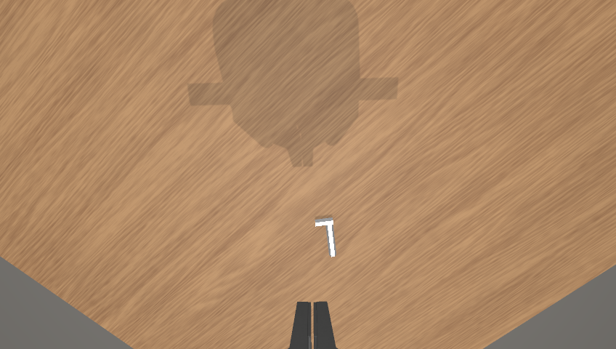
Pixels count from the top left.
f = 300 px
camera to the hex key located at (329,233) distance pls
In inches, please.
Estimated at 9 inches.
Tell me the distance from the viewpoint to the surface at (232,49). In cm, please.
The camera is 19 centimeters from the surface at (232,49).
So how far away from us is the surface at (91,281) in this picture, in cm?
Approximately 24 centimeters.
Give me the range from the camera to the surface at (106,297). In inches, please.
That's 10 inches.
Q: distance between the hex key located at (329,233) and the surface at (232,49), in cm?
approx 15 centimeters
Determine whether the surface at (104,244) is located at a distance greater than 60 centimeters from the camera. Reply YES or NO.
NO.
